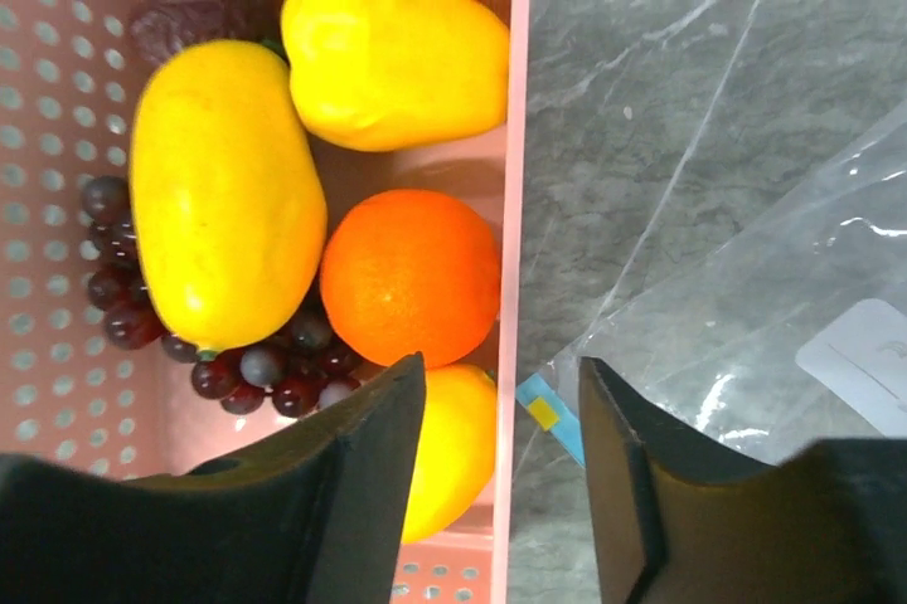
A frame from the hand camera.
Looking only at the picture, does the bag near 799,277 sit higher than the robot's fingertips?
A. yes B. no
A. yes
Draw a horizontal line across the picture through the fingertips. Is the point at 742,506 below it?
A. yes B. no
A. yes
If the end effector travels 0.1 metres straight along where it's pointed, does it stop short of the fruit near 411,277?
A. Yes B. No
B. No
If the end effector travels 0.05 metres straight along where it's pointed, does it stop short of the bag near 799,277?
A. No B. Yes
B. Yes
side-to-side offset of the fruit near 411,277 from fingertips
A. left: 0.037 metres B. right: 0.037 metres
A. left: 0.037 metres
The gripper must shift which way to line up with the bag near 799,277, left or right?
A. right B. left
A. right
